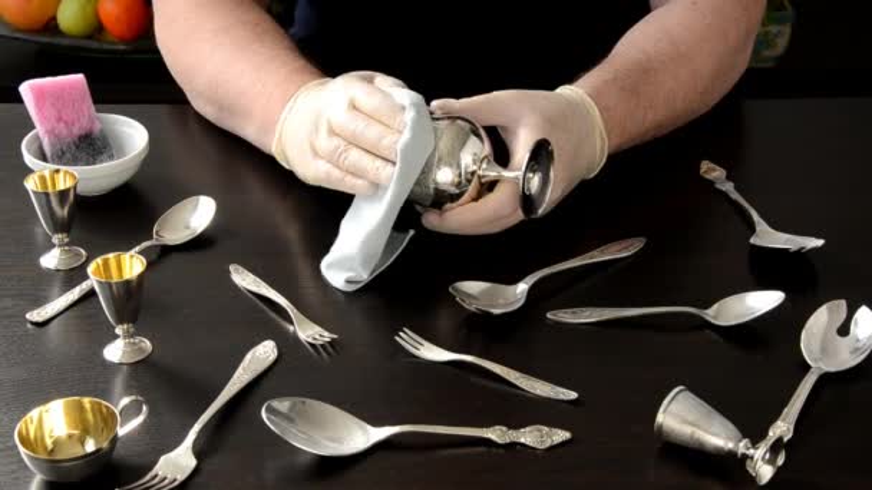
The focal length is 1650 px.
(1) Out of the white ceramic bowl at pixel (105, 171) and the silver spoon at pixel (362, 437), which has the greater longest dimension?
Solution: The silver spoon.
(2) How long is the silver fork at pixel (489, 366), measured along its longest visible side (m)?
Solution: Around 0.15m.
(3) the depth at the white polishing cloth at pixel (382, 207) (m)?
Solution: Around 1.37m.
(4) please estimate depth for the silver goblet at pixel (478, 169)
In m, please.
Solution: Around 1.38m.
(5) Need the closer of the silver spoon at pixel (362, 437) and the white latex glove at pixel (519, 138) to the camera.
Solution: The silver spoon.
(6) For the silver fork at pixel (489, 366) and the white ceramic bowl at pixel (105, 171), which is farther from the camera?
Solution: The white ceramic bowl.
